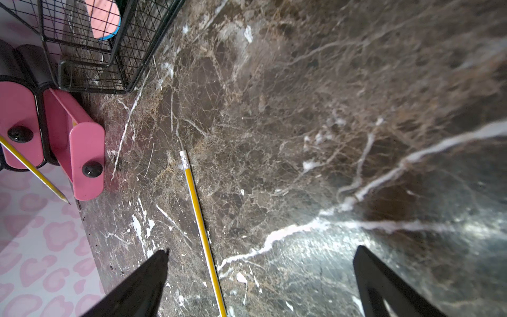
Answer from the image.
Question: How much distance separates the camera from the yellow strip at (x=199, y=219)?
Answer: about 20.1 cm

Question: Within 4 cm, is the end effector aimed at the yellow strip at (x=199, y=219)?
Answer: no

